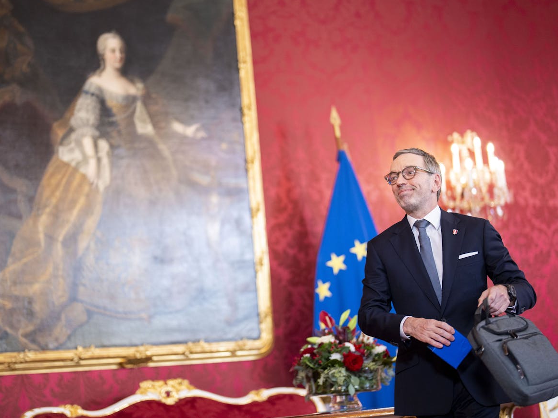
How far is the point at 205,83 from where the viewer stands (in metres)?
5.04

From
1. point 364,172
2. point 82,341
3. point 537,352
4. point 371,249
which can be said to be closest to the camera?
point 537,352

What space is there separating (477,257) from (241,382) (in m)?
2.37

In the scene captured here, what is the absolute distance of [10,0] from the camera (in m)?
4.69

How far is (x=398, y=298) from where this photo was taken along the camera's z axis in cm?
280

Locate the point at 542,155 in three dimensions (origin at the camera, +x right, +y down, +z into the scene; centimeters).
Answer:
(212, -43, 583)

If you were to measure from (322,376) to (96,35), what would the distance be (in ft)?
9.07

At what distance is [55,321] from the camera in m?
4.35

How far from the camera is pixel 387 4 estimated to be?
5748 millimetres

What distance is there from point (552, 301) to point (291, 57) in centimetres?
274

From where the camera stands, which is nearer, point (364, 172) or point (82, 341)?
point (82, 341)

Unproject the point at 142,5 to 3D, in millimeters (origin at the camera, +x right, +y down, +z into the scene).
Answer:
(-969, -1438, 4994)

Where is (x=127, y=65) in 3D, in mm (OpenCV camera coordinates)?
(-1048, -995, 4867)

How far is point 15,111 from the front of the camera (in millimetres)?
4539

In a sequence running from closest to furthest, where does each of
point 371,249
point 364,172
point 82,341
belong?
point 371,249 < point 82,341 < point 364,172

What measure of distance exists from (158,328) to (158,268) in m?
0.39

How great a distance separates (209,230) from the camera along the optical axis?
4.81 meters

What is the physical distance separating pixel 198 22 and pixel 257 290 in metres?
1.97

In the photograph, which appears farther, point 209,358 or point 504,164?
point 504,164

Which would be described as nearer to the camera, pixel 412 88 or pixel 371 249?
pixel 371 249

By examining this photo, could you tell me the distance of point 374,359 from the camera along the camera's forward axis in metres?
3.93

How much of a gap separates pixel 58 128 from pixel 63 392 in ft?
5.53

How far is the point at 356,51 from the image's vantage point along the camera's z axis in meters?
5.57
